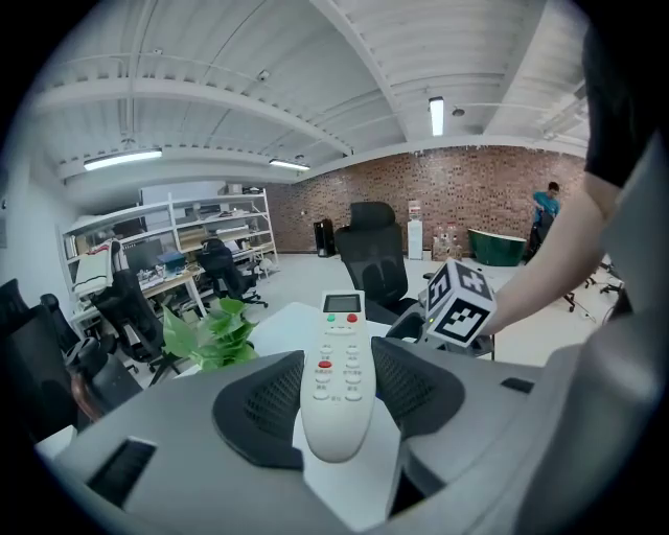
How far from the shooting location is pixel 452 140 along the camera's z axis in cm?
241.2

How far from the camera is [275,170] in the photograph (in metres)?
3.756

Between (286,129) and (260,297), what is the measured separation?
297.4 centimetres

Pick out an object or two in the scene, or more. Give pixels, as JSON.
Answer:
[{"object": "white remote control", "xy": [337, 371]}]

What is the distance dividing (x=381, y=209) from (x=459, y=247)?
308.2cm

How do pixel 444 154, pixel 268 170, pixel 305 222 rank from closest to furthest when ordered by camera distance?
pixel 444 154 → pixel 268 170 → pixel 305 222

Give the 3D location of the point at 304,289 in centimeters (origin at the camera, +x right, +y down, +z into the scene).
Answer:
(-51.9, 39.8, 250.5)

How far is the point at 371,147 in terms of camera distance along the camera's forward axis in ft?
11.391

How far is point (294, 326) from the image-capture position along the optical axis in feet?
1.616

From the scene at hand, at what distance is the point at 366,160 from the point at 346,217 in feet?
5.090

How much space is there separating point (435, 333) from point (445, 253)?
3.698 metres

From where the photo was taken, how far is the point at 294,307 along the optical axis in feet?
2.000

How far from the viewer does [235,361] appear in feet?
0.793

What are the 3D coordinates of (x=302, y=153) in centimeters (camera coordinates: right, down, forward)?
(-83.4, -274.3, 333.7)

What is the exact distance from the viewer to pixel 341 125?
7.994ft

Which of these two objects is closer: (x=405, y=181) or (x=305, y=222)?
(x=405, y=181)

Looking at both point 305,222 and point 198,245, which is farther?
point 305,222

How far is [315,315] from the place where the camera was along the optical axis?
547 millimetres
